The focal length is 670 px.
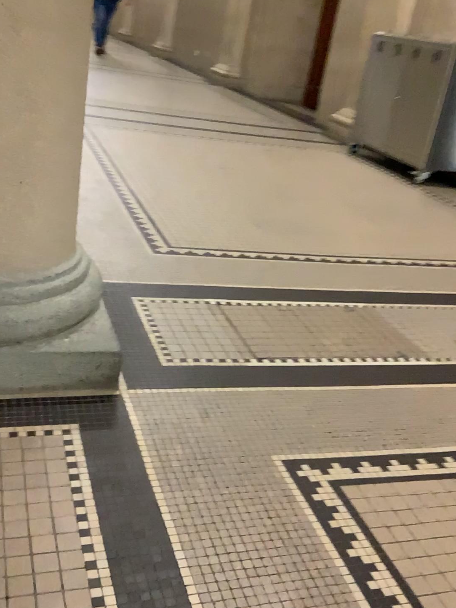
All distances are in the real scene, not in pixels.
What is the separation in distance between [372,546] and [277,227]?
221cm

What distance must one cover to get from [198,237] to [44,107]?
153cm

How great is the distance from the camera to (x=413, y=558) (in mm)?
1347

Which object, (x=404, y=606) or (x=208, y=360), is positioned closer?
(x=404, y=606)

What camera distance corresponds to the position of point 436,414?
1.90 meters

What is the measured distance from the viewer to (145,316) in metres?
2.17

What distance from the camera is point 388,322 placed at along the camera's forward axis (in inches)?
96.4

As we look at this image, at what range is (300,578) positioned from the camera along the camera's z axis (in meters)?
1.24

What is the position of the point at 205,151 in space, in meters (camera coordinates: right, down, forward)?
(-0.16, -1.10, 4.83)

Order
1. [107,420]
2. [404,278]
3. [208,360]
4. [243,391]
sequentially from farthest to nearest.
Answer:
[404,278] → [208,360] → [243,391] → [107,420]

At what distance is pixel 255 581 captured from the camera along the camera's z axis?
47.8 inches

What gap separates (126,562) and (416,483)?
2.40ft

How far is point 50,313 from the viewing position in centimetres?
167

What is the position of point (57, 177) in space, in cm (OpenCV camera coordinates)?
(-42, -31, 164)

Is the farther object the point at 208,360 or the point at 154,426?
the point at 208,360

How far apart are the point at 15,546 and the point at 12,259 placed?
0.71 meters

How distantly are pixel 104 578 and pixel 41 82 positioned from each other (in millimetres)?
1045

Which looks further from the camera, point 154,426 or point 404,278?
point 404,278

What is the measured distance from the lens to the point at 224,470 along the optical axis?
1496 millimetres

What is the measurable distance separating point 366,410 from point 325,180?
313 cm

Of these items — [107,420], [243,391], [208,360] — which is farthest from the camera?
[208,360]

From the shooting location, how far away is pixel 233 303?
7.84 feet

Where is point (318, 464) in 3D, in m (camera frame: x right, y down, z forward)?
(0.21, 0.37, 1.58)
